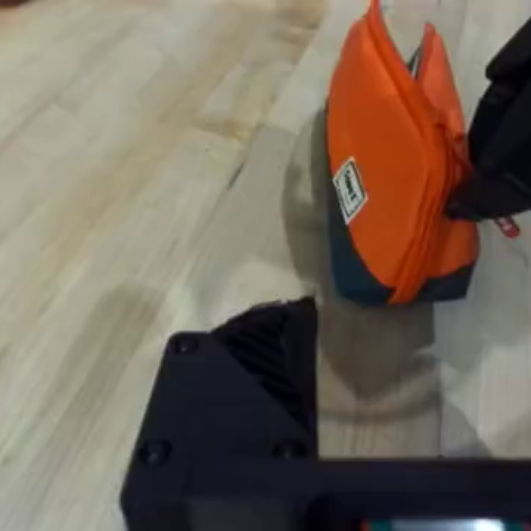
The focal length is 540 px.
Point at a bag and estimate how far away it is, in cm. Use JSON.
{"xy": [403, 251], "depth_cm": 26.1}
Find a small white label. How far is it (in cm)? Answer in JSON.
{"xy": [347, 182], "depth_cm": 30.1}
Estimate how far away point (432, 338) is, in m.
0.319
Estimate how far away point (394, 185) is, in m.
0.267
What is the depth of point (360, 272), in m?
0.287
